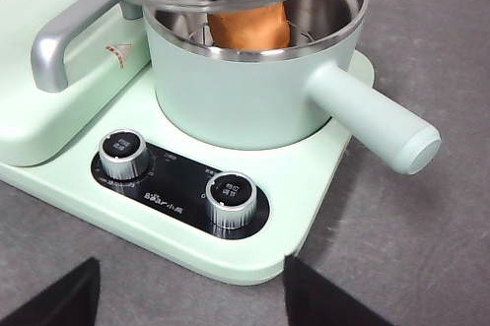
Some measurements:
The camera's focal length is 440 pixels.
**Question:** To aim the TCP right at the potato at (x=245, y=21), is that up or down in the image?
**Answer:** up

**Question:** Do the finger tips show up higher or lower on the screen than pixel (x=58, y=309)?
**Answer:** higher

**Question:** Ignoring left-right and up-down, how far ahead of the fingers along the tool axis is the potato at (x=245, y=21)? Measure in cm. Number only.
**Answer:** 21.5

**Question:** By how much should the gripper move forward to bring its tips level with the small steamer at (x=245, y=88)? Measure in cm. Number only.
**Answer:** 18.0

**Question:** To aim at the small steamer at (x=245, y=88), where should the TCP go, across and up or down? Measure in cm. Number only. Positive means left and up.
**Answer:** (-3.6, 1.5)

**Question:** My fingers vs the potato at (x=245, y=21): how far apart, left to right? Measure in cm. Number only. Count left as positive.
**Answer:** -3.8

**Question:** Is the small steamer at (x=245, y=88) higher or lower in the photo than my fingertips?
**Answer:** higher

